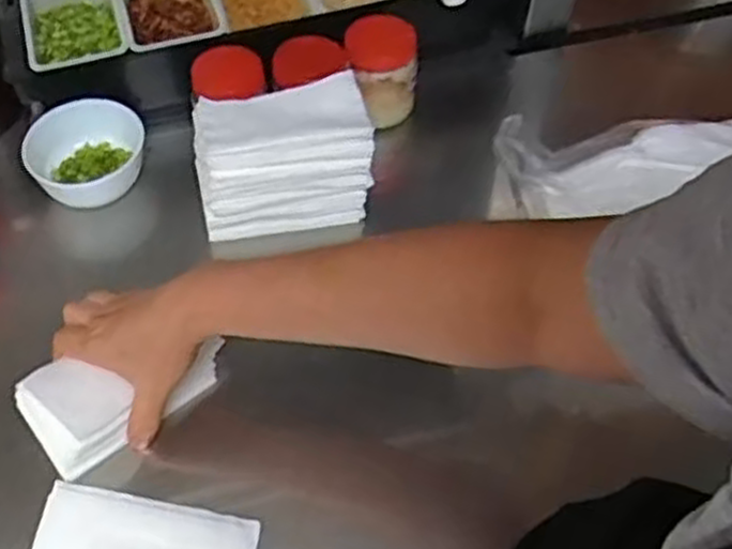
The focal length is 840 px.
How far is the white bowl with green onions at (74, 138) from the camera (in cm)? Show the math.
Endpoints: (20, 154), (143, 154)
Real size ~ 11.1 cm
Apparent size = 143 - 20 = 123 px
Depth = focal length * real size / apparent size = 840 * 11.1 / 123 = 75.8 cm
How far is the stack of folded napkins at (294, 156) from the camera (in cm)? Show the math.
Endpoints: (195, 171), (374, 140)
Real size ~ 15.0 cm
Apparent size = sqrt((374 - 195)**2 + (171 - 140)**2) = 182 px
Depth = focal length * real size / apparent size = 840 * 15.0 / 182 = 69.2 cm
